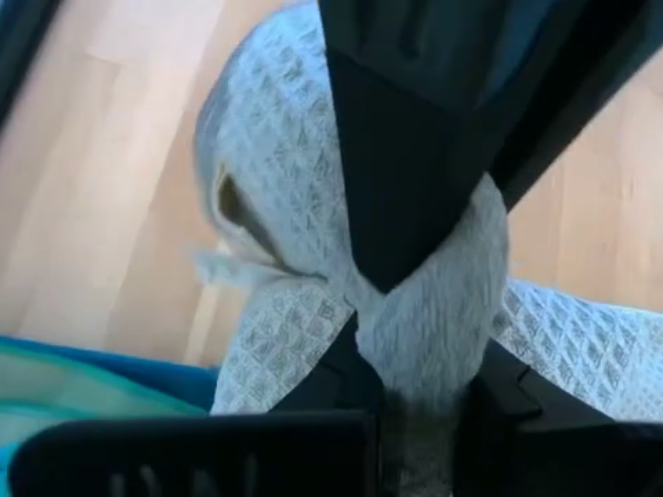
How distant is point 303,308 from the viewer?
0.099m

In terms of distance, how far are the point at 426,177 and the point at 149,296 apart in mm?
251

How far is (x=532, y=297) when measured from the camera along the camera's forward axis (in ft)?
0.405

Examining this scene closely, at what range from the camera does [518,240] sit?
0.305 m

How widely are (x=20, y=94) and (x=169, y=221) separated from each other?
12.4 cm

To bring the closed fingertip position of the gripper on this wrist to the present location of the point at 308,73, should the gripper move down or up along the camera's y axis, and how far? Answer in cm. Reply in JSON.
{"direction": "up", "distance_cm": 5.6}

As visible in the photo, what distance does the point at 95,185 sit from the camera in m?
0.291

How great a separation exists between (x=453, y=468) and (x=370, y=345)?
2.6 cm

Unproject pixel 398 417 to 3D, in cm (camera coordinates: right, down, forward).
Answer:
(1.1, 2.8, 7.3)

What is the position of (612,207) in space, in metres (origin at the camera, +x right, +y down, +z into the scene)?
(0.212, -0.031, 0.317)

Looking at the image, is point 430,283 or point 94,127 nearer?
point 430,283

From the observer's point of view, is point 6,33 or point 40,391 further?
point 6,33

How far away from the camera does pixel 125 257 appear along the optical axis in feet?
0.929

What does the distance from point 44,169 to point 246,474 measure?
31.2cm

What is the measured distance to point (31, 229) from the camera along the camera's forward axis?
283 millimetres

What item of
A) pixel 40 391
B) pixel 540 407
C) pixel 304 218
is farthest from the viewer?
pixel 40 391

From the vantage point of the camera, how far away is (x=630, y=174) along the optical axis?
0.324 meters

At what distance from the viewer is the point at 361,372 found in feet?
0.233

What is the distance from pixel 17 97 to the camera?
0.982ft

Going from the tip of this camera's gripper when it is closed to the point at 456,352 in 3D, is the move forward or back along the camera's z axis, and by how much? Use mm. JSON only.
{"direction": "back", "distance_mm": 38}

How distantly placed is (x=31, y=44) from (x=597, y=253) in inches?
16.05

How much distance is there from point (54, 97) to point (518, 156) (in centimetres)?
32.4

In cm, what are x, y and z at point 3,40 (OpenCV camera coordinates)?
(-20.1, -12.8, 29.6)

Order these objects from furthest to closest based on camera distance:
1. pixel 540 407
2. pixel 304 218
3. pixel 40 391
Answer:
1. pixel 40 391
2. pixel 304 218
3. pixel 540 407

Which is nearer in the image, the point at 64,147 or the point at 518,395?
the point at 518,395

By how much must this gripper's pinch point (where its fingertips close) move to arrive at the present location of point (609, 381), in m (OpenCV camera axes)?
(0.060, 0.019, 0.013)

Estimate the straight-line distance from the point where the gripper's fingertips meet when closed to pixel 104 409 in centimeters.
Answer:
21.5
